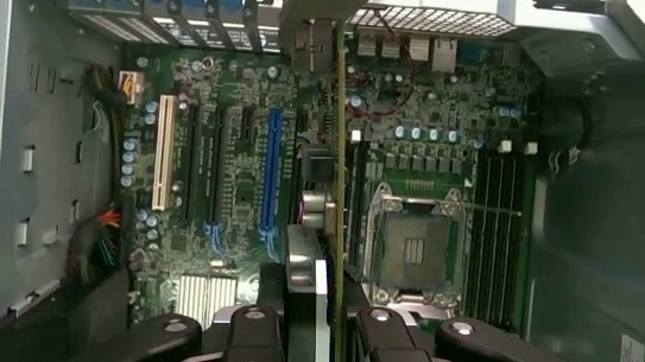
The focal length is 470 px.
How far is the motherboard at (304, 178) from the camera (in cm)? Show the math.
Physical span ≈ 30.7 cm
Edges: (120, 180), (519, 177)
Apparent span = √((519 - 120)² + (180 - 177)²) = 399 px
Distance = focal length × physical span / apparent span = 470 × 30.7 / 399 = 36.2 cm
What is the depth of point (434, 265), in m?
0.363
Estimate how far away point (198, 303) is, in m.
0.357
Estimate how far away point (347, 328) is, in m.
0.112
